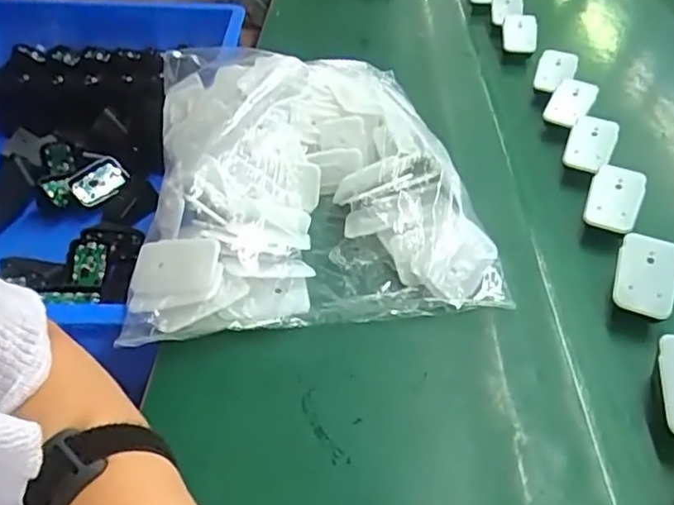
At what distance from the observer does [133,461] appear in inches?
10.97

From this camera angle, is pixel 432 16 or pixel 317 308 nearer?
pixel 317 308

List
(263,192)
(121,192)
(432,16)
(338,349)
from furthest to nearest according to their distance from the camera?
1. (432,16)
2. (121,192)
3. (263,192)
4. (338,349)

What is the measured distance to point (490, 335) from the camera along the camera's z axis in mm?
458

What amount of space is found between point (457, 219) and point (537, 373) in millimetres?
137

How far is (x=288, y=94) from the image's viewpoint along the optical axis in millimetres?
569

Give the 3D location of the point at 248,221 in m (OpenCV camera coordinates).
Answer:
(-0.070, -0.024, 0.488)

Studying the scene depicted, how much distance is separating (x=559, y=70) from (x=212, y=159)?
42.2 cm

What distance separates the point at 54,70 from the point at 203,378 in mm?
595

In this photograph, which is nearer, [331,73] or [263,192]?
[263,192]

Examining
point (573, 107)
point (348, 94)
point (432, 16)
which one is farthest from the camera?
point (432, 16)

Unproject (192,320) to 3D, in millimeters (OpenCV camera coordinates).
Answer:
(-103, 48, 444)

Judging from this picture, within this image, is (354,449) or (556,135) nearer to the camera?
(354,449)

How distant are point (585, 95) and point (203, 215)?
0.41m

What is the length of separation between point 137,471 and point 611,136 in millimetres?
500

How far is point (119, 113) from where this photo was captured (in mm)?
766

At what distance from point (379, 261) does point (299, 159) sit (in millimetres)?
119

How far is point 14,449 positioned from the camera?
0.23 metres

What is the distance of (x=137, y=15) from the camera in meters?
0.86

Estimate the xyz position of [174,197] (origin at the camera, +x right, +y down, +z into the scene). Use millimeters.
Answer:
(-130, -45, 496)

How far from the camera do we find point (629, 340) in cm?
45.6

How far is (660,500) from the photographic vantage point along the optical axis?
36.7 centimetres

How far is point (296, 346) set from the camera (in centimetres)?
44.8
